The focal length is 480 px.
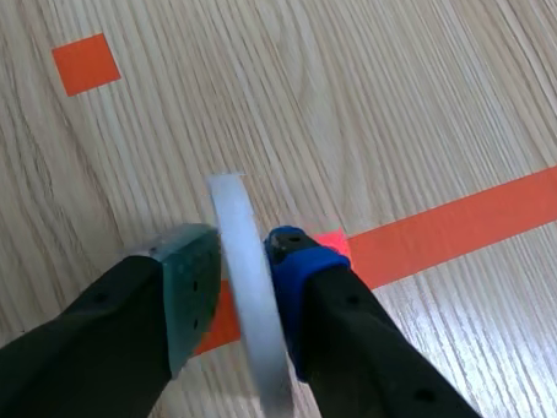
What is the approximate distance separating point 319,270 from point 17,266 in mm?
110

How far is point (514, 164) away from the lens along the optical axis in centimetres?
18.7

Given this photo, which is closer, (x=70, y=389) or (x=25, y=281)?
(x=70, y=389)

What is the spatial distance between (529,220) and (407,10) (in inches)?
3.89

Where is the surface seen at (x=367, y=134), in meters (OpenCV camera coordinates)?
(0.034, -0.028, 0.184)

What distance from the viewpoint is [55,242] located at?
16.0cm

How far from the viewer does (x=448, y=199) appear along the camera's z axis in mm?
180

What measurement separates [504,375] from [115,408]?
137 millimetres

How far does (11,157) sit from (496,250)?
177 millimetres

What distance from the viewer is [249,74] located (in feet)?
0.61

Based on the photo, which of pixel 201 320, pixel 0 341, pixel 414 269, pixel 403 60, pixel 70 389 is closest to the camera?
pixel 70 389

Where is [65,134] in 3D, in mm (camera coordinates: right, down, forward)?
(-75, -26, 170)

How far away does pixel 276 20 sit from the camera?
19.3cm

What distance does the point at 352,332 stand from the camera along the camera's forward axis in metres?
0.08

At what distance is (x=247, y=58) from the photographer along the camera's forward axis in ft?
0.61

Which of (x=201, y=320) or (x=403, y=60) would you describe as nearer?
(x=201, y=320)

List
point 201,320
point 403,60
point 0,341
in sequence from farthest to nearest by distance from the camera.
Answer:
point 403,60 → point 0,341 → point 201,320

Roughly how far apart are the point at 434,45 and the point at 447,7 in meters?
0.02

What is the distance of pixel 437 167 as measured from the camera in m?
0.18

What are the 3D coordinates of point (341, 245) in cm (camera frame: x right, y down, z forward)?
(2.3, 1.3, 17.1)

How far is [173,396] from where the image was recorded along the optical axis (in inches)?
5.95

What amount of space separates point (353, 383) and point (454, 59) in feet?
0.53

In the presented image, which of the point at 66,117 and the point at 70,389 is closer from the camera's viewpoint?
the point at 70,389
